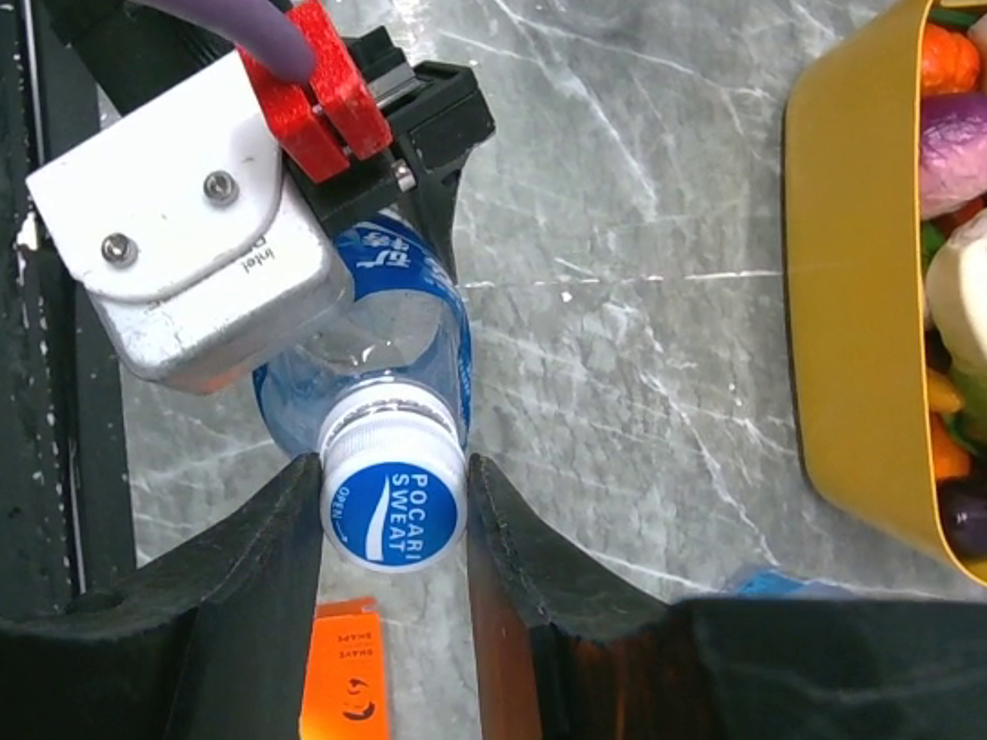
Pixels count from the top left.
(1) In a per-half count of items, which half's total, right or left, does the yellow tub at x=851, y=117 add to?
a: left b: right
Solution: b
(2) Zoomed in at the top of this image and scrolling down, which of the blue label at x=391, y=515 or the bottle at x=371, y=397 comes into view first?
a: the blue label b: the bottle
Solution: b
